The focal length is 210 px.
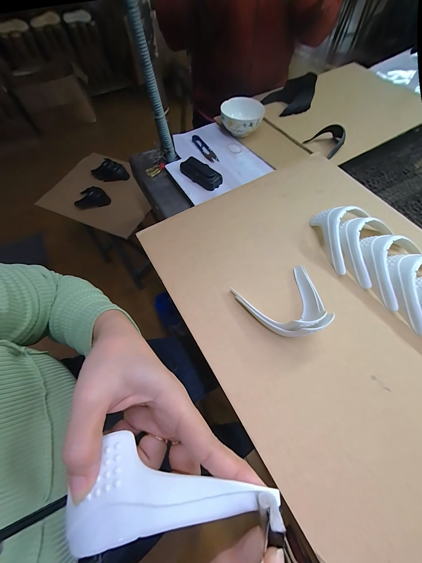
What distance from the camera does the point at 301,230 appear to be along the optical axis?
0.34 metres

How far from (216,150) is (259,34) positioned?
0.34 meters

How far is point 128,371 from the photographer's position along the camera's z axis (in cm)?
14.3

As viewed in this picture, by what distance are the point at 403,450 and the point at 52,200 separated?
46.25 inches

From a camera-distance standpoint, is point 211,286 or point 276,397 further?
point 211,286

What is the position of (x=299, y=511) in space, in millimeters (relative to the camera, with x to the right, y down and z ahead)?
(79, 204, 185)

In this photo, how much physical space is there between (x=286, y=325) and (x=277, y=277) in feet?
0.27

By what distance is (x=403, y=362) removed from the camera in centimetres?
24.4

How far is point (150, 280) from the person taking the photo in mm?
1291

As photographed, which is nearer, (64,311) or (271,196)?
(64,311)

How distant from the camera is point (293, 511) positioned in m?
0.18

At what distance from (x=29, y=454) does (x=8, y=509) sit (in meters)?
0.03

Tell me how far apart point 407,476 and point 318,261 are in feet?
0.79

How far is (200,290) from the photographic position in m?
0.29

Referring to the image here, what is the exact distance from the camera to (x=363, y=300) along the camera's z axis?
279 millimetres

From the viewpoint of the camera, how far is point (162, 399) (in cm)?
13.7

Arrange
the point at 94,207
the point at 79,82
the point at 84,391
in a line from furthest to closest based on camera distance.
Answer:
the point at 79,82 > the point at 94,207 > the point at 84,391

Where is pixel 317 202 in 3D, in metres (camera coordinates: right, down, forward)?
(0.184, -0.137, 0.361)

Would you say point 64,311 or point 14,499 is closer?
point 14,499

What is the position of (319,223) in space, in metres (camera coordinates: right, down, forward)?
(0.165, -0.088, 0.318)

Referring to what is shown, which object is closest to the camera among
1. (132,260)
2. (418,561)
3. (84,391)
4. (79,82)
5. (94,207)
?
(84,391)

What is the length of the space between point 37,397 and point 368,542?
0.31 m

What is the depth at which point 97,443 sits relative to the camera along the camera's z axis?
0.12m
